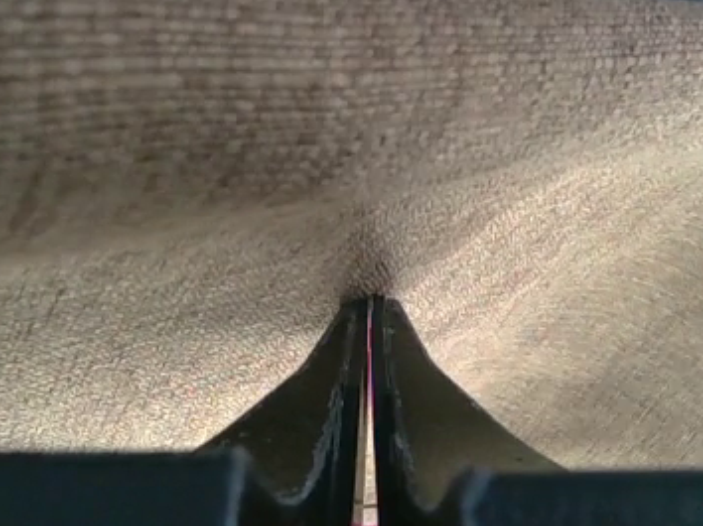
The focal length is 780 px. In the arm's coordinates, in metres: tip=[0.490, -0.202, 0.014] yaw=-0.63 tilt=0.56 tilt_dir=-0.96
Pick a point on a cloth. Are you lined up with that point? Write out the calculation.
Cloth: pixel (70, 181)
Going straight down, the gripper lands at: (365, 316)
Gap right in the picture ≈ -0.031 m
Gap up in the picture ≈ 0.084 m
Picture right, in the arm's axes = (cos(yaw), sin(yaw)) = (cos(-0.63), sin(-0.63)) = (0.808, -0.589)
Picture up, in the arm's axes = (-sin(yaw), cos(yaw)) = (0.589, 0.808)
Move = gap right × picture right + gap up × picture up = -0.031 × (0.808, -0.589) + 0.084 × (0.589, 0.808) = (0.024, 0.086) m
Goal = tip + move = (0.490, -0.202) + (0.024, 0.086) = (0.514, -0.116) m
Distance to move = √(0.024² + 0.086²) = 0.089 m
Lined up (within 0.02 m)? 0.089 ≥ 0.02, so no
